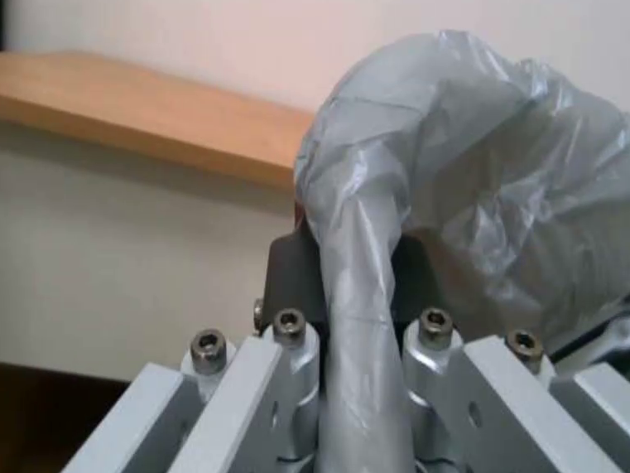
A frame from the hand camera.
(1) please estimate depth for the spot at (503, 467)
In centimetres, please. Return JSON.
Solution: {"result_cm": 7.6}
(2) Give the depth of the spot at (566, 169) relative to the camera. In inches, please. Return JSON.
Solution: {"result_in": 5.5}
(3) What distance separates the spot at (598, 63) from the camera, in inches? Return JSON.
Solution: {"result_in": 26.3}
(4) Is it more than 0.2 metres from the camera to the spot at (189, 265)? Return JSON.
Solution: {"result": true}
